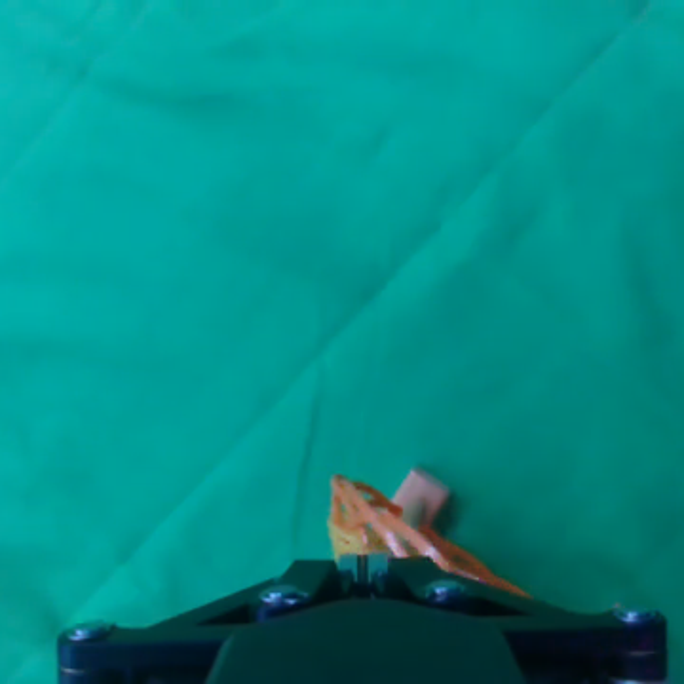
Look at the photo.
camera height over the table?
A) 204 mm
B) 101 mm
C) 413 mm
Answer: C
